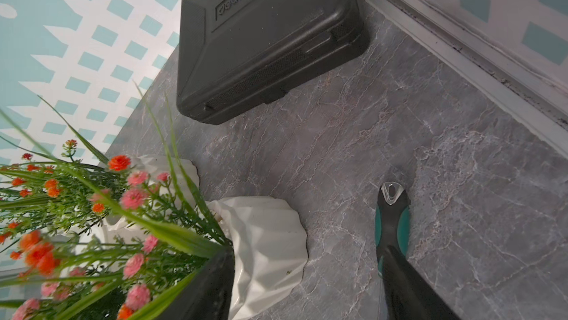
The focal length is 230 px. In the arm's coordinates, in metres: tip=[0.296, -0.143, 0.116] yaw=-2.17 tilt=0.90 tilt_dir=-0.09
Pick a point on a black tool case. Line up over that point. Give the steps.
Black tool case: pixel (272, 22)
Spot straight below the gripper: (374, 241)
Error right in the picture ≈ -0.064 m
Error up in the picture ≈ 0.174 m
Picture right, in the arm's axes = (cos(yaw), sin(yaw)) = (cos(-2.17), sin(-2.17)) = (-0.564, -0.826)
Picture up, in the arm's axes = (-sin(yaw), cos(yaw)) = (0.826, -0.564)
Move = error right × picture right + error up × picture up = -0.064 × (-0.564, -0.826) + 0.174 × (0.826, -0.564) = (0.180, -0.045) m
Goal = tip + move = (0.296, -0.143) + (0.180, -0.045) = (0.476, -0.188) m
Distance to move = √(0.180² + (-0.045)²) = 0.186 m
Lined up before moving (within 0.02 m)? 0.186 ≥ 0.02, so no
